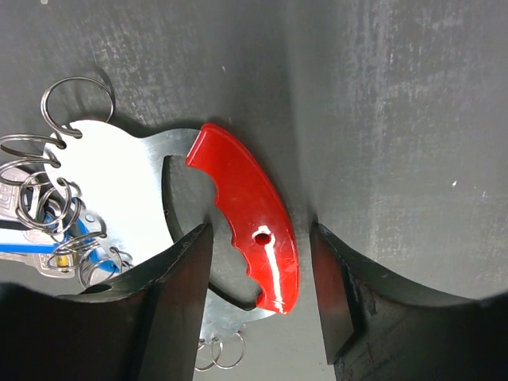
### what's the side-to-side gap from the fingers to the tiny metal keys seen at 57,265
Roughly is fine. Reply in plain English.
Probably 11 cm left.

